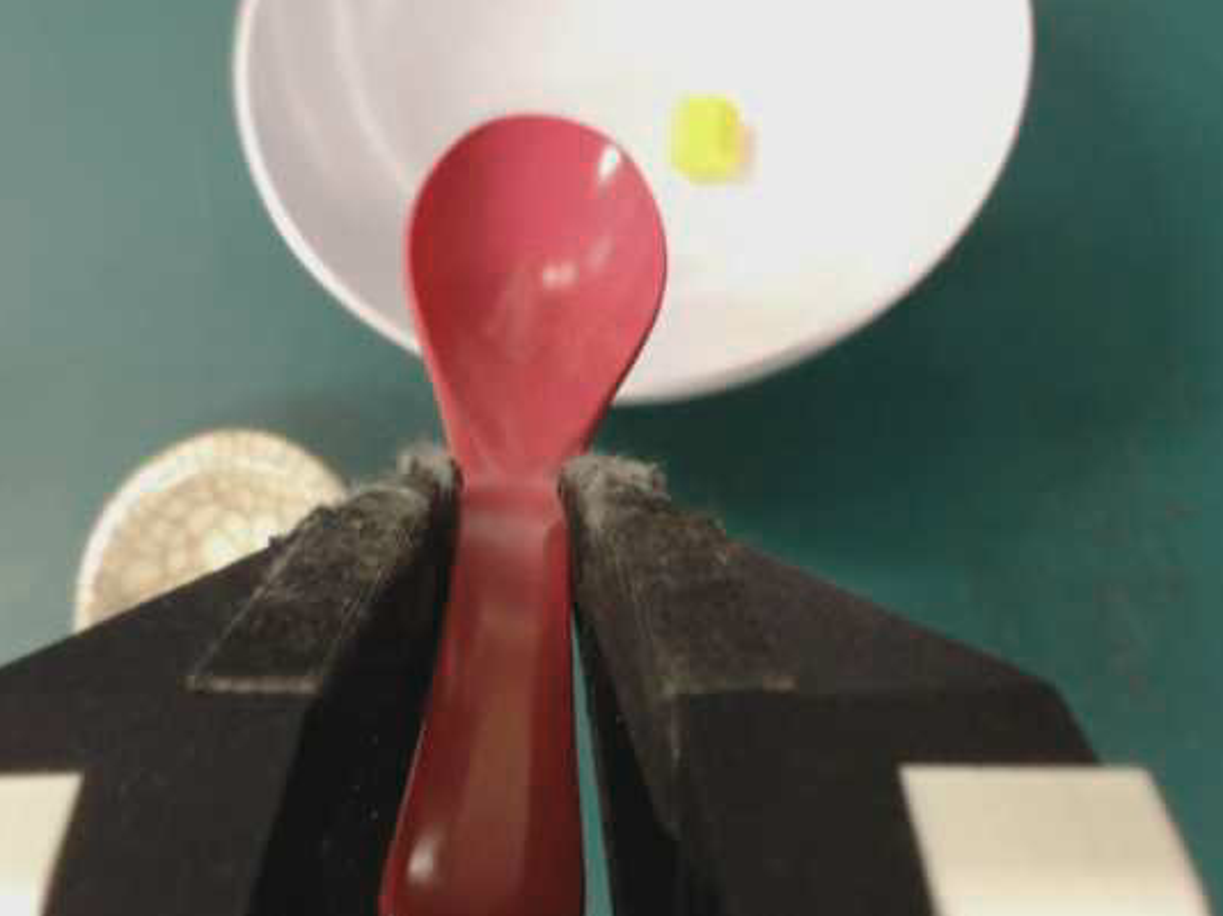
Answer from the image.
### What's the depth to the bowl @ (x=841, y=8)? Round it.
13 inches

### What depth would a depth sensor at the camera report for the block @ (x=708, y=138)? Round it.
13 inches

